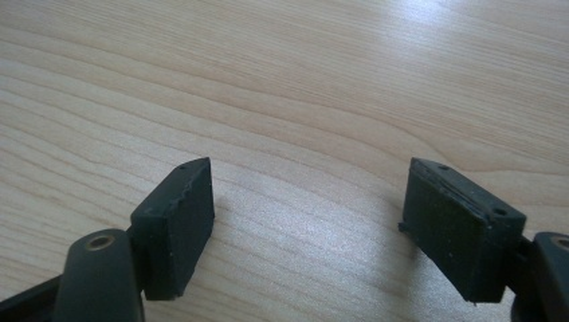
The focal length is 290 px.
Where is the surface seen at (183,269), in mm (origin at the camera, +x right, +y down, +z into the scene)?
(-24, 26, 70)

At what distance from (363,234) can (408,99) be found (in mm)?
68

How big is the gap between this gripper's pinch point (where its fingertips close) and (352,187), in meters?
0.018

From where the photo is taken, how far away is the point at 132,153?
0.120 m

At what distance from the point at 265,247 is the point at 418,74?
10.9 centimetres

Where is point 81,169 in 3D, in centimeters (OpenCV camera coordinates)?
(-8.1, 0.4, 11.6)

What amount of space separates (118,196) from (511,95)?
0.578 ft

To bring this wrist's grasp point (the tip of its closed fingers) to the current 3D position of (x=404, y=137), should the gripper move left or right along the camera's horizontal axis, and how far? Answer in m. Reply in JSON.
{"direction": "right", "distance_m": 0.042}

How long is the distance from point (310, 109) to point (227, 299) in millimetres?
83

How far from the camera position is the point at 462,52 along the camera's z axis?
0.149 metres

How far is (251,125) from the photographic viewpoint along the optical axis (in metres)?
0.127

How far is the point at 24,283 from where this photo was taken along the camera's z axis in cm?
9.5

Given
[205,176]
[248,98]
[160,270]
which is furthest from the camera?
[248,98]

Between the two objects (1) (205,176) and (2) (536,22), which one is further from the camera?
(2) (536,22)

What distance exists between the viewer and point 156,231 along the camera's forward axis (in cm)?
6.2

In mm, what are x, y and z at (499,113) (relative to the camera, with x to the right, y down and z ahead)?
(97, -21, 130)

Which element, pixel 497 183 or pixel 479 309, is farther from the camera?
pixel 497 183

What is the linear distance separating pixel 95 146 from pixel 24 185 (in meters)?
0.029

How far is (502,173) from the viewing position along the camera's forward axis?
0.378 ft

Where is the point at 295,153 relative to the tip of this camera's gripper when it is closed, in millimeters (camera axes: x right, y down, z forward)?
(-4, -9, 7)

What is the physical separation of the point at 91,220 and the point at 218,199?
4.6 centimetres

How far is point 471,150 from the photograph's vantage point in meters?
0.120

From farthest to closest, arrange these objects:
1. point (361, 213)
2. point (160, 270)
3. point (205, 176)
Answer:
point (361, 213) > point (205, 176) > point (160, 270)

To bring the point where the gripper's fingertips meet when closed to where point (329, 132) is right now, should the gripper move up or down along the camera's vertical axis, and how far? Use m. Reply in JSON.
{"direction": "up", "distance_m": 0.019}

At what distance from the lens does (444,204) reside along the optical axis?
7.1 centimetres

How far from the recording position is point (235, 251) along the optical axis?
10.1cm

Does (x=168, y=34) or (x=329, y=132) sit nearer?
(x=329, y=132)
